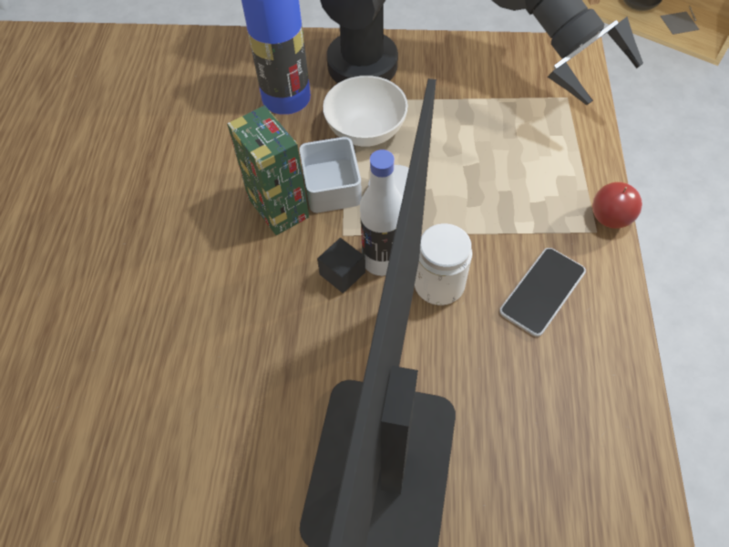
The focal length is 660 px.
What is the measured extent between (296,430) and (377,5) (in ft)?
2.180

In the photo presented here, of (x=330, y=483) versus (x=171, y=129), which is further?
(x=171, y=129)

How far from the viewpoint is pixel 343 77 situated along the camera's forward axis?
3.872ft

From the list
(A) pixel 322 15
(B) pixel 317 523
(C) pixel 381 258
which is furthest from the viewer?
(A) pixel 322 15

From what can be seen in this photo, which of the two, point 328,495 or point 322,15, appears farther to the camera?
point 322,15

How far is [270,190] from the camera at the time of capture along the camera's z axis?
3.107ft

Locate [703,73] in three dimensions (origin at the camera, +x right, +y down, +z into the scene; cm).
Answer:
(106.3, -62.8, 207.8)

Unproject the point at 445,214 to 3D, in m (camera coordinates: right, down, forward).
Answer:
(0.128, -0.093, 1.052)

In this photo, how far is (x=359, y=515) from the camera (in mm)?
534

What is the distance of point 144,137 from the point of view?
1151 mm

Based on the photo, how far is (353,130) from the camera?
1.142 metres

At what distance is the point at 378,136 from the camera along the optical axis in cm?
106.5

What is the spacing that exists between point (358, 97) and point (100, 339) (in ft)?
1.911

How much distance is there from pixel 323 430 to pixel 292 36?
609mm

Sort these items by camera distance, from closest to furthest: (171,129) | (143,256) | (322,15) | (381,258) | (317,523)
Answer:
(317,523)
(381,258)
(143,256)
(171,129)
(322,15)

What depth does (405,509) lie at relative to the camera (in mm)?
815

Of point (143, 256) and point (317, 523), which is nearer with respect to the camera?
point (317, 523)

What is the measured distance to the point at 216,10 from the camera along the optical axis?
228.2cm

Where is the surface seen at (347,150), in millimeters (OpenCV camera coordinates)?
(-28, -202, 1091)

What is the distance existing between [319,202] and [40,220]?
452 millimetres

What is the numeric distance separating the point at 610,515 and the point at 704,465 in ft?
2.603

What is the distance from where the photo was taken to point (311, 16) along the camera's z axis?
225.4 cm

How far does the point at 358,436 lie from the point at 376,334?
0.077 m
